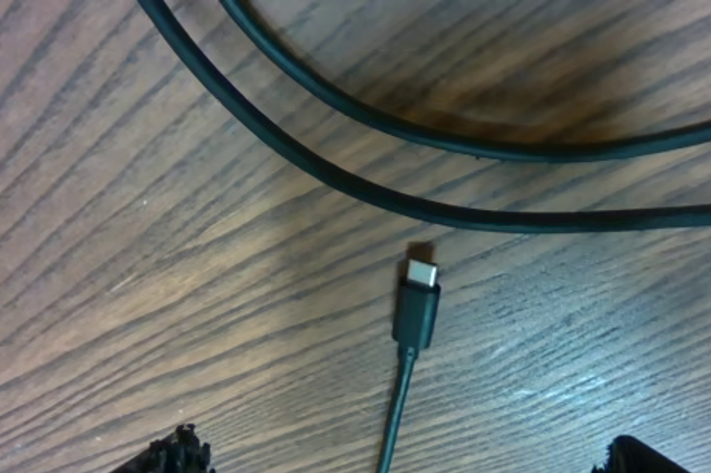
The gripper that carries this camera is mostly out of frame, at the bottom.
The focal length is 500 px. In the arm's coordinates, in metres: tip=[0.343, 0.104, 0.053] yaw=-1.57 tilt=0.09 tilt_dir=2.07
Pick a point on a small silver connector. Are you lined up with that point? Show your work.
Small silver connector: at (421, 272)
Spot straight below the gripper: (430, 311)
Gap right in the picture ≈ -0.003 m
Gap up in the picture ≈ 0.010 m
Picture right, in the arm's axes = (cos(yaw), sin(yaw)) = (cos(-1.57), sin(-1.57)) = (0.001, -1.000)
Picture up, in the arm's axes = (-sin(yaw), cos(yaw)) = (1.000, 0.001)
Move = gap right × picture right + gap up × picture up = -0.003 × (0.001, -1.000) + 0.010 × (1.000, 0.001) = (0.010, 0.003) m
New position = tip + move = (0.343, 0.104) + (0.010, 0.003) = (0.353, 0.107) m
Distance to move = √(0.010² + 0.003²) = 0.010 m
Lined up (within 0.02 m)? 0.010 < 0.02, so yes
